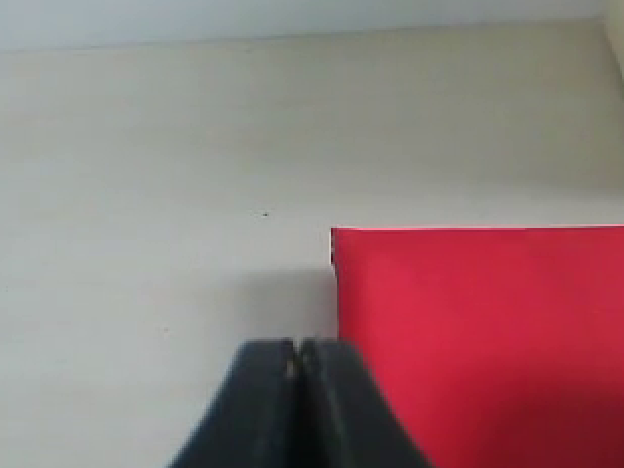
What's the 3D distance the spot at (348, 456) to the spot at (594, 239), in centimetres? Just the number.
37.0
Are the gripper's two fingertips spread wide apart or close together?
The two fingertips are close together.
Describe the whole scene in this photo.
A flat, bright red item that looks like cloth or a panel fills the lower right of the view, on a plain pale surface. The blurry dark tips of a gripper reach in from the bottom edge. A few tiny dark specks are visible on the pale surface.
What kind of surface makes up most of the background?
A plain, pale greyish-beige surface
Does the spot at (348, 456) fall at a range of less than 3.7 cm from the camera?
No.
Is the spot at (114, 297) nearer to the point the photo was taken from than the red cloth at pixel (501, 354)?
No.
